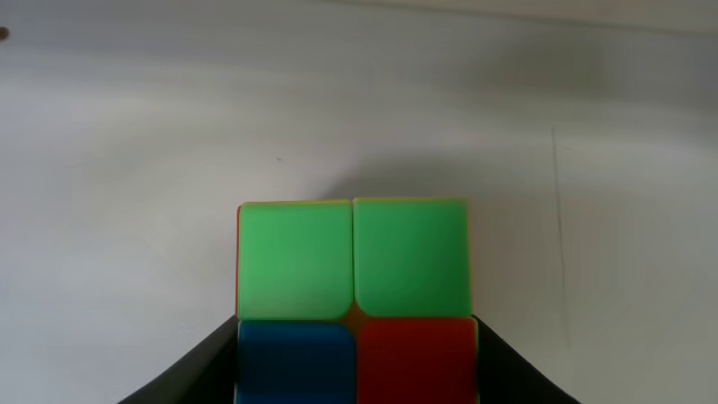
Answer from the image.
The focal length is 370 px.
| camera range to the point at (568, 183) | 17.0 cm. |
| depth of the colour cube @ (353, 264) | 8.5 cm. |
| the point at (404, 88) depth value | 17.9 cm. |
| more remote of the point at (473, 337) and the point at (376, 75) | The point at (376, 75). |
| the point at (305, 326) camera distance | 8.2 cm. |
